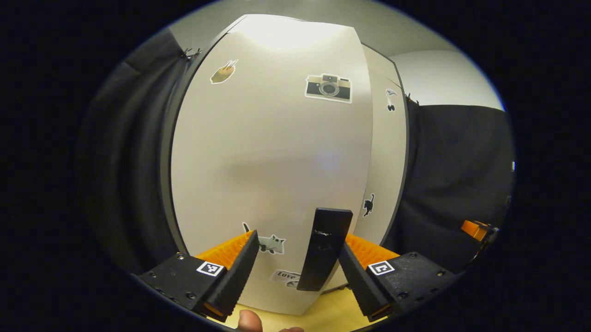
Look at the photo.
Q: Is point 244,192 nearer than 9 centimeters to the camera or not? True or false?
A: False
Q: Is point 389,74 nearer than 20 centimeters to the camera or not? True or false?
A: False
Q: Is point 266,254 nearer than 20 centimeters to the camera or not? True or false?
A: True
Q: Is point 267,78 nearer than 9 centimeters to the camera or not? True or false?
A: False
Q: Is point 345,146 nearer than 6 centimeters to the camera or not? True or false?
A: False
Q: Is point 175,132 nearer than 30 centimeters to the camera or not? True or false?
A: True
